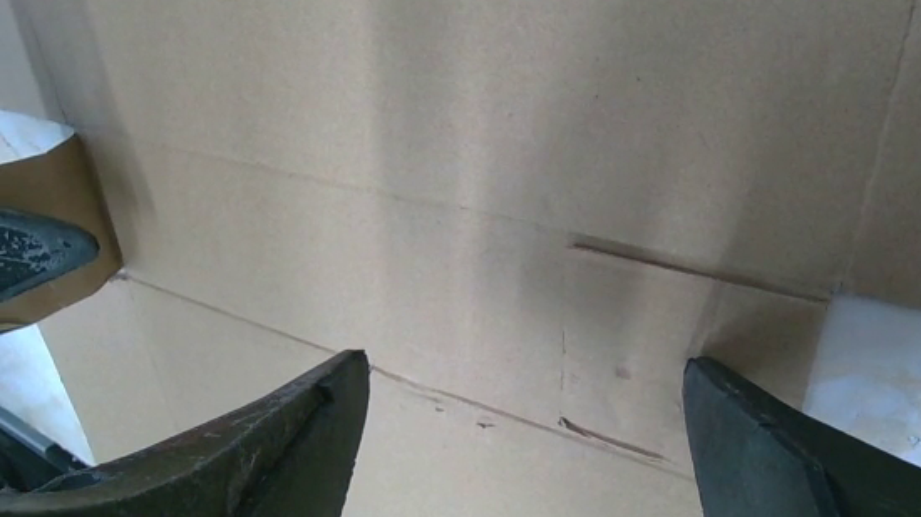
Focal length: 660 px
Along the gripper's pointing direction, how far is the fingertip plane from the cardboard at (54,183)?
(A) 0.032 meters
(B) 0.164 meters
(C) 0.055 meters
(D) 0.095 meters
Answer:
(D)
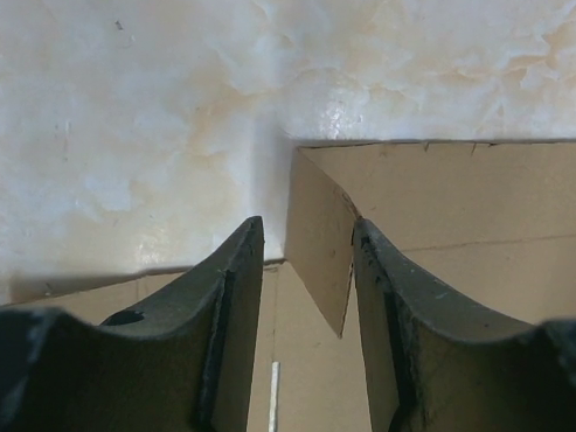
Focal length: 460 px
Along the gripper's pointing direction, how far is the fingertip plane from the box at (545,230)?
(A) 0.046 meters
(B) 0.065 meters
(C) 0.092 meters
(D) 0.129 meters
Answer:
(B)
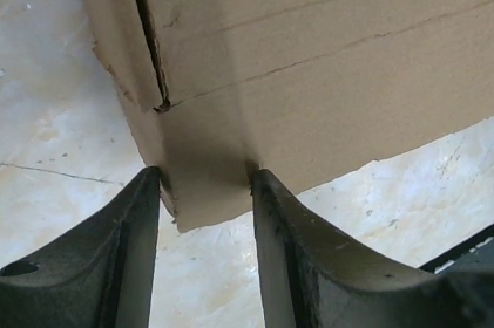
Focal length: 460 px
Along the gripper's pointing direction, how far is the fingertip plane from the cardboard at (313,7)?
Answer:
0.022 meters.
